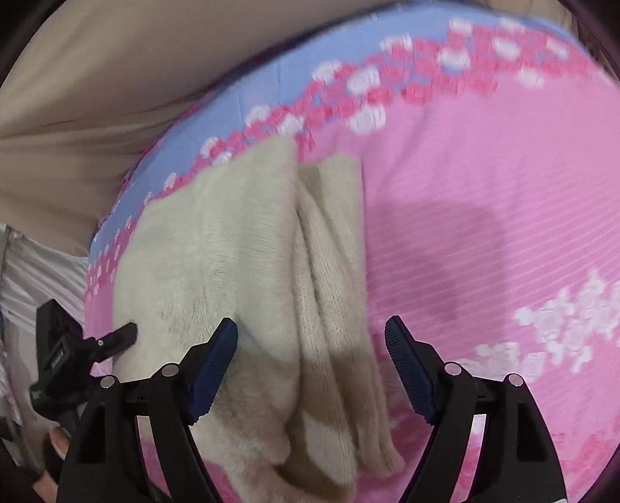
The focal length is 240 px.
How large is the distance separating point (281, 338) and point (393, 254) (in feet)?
0.286

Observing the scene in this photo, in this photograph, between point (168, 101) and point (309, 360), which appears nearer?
point (309, 360)

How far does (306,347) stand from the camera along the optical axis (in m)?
0.122

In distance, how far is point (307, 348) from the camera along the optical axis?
4.78 inches

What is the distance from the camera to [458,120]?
0.145 metres

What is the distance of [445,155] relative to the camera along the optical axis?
14.6 centimetres

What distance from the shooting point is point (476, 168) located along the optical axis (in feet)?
0.435

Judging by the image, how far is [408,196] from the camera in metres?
0.153

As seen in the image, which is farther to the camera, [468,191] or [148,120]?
[148,120]

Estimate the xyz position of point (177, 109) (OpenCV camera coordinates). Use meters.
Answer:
(-0.318, -0.360, 0.414)

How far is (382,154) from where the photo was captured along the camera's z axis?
17.1cm

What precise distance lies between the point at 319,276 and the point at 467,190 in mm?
117

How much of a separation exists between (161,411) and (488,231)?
0.602 ft

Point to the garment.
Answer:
(217,252)

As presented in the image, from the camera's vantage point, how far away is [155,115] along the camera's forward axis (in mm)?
403

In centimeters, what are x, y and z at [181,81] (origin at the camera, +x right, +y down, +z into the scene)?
(-25.3, -34.9, 31.0)

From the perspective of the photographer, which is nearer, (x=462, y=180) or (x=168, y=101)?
(x=462, y=180)

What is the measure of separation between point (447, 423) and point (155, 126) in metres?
0.709
